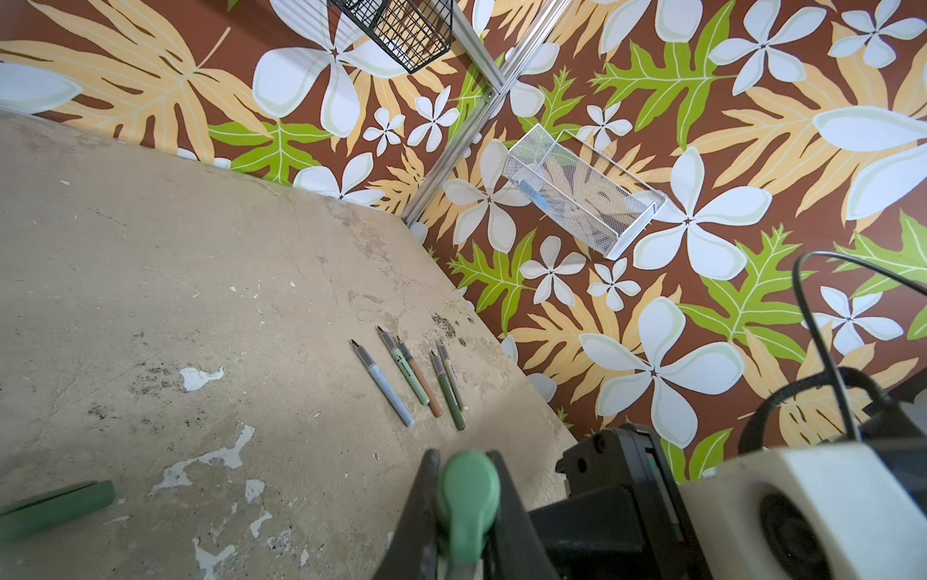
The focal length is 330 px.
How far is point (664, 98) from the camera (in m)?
0.623
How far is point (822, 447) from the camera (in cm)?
7.3
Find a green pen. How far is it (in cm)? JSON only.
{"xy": [384, 335], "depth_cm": 45.5}
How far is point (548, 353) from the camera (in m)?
0.739
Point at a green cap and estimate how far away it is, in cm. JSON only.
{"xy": [468, 484], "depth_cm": 6.2}
